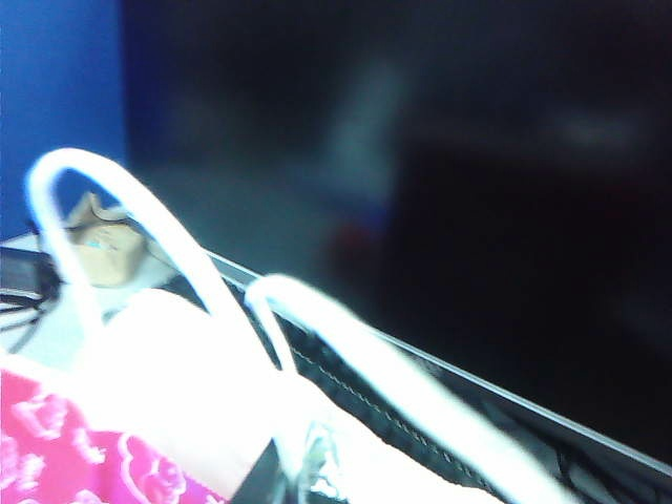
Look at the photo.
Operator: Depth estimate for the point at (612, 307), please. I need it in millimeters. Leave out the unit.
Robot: 287
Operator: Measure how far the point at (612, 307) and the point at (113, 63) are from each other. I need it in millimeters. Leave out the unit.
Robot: 650
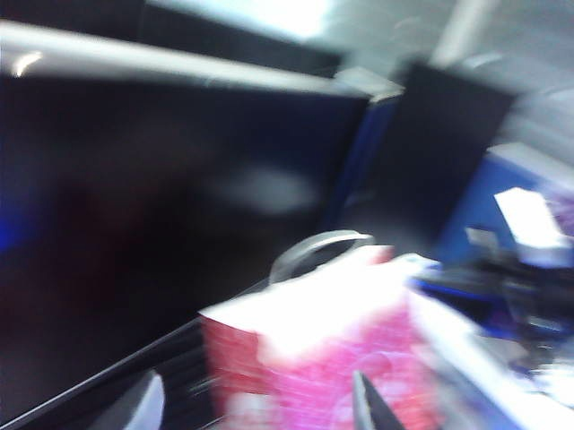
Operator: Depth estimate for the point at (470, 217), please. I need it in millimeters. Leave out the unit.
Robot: 911
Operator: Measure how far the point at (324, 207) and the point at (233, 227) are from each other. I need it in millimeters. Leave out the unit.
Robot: 239
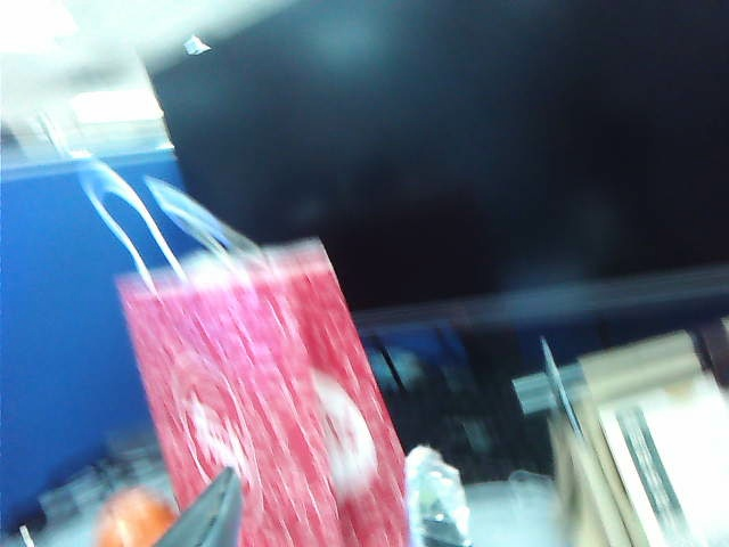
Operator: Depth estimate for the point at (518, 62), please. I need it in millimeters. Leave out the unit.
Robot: 447
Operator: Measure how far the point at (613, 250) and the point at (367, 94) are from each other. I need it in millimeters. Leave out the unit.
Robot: 273
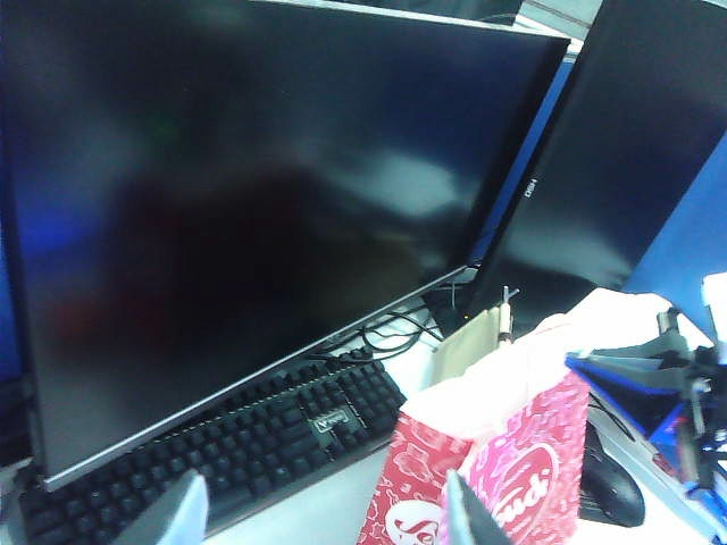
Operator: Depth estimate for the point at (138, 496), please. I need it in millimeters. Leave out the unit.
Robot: 508
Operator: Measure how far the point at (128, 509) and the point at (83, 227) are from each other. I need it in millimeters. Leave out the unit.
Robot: 325
